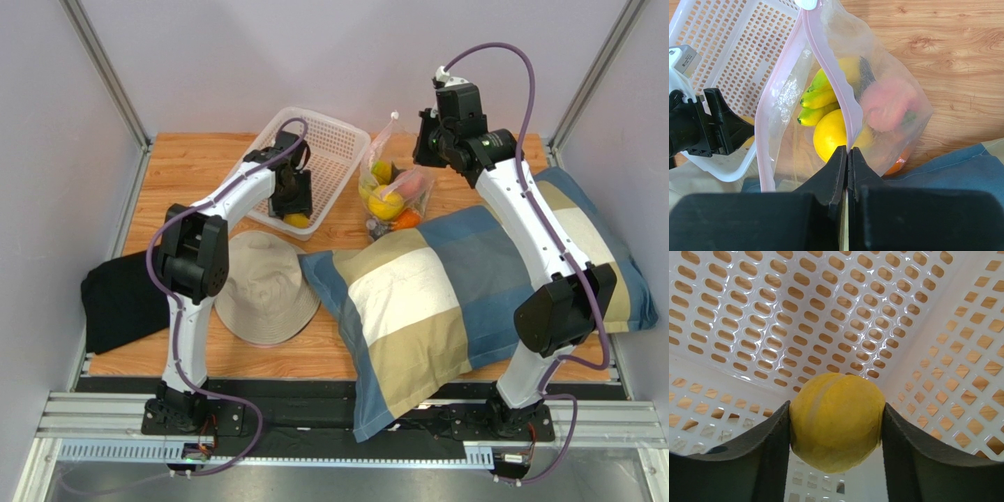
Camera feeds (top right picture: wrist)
What's the depth of pixel (994, 16) in this frame?
Answer: Judging by eye, pixel (994, 16) is 35.6 centimeters from the camera.
distance camera pixel (709, 149)
Answer: Looking through the camera, pixel (709, 149) is about 32.7 centimeters away.
How far is pixel (732, 53) from where the picture was taken?
Answer: Pixel (732, 53) is at a depth of 48.9 centimeters.
Guess how far pixel (717, 148) is from the lens.
Answer: Relative to the camera, pixel (717, 148) sits at a depth of 33.4 centimeters.
